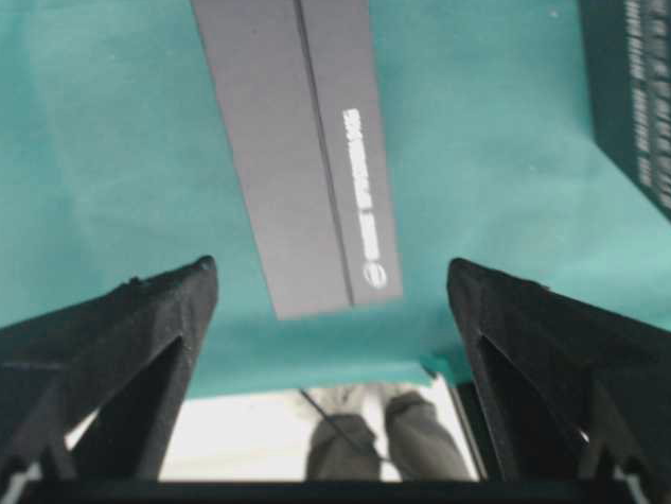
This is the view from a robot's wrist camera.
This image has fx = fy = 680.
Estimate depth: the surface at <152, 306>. 12.5 centimetres
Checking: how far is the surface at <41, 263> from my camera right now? 34.1 centimetres
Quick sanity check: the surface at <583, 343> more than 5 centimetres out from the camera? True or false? True
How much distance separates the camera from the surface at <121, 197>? 32.6 centimetres
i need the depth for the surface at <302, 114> 20.9 centimetres
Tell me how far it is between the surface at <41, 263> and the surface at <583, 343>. 30.4 centimetres
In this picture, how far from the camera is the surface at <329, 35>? 19.5 centimetres
